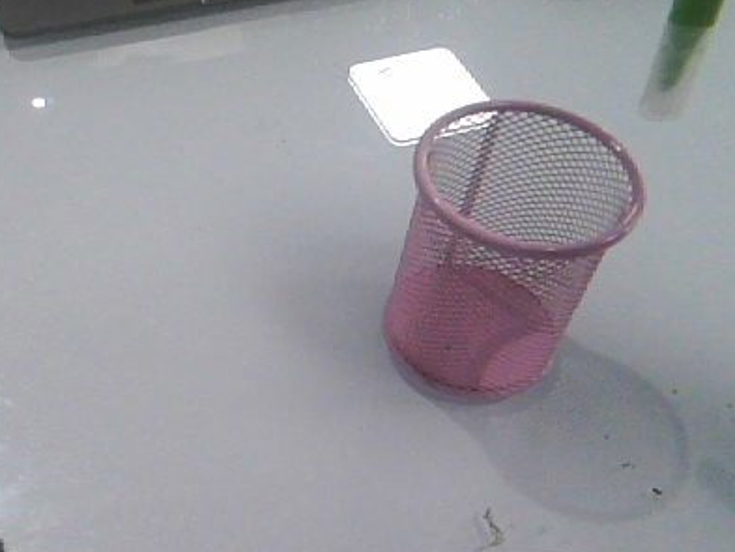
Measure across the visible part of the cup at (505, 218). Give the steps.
Real size ≈ 12.3 cm
Edge pixels: (414, 370), (568, 113)
Size in the image = √((568 - 414)² + (370 - 113)²) = 300 px
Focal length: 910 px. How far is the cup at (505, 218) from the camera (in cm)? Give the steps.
Distance = focal length · real size / size in the image = 910 · 12.3 / 300 = 37.3 cm
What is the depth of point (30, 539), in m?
0.36
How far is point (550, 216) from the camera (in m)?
0.40
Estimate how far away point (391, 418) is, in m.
0.40
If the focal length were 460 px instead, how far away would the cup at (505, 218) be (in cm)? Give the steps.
Distance = focal length · real size / size in the image = 460 · 12.3 / 300 = 18.9 cm
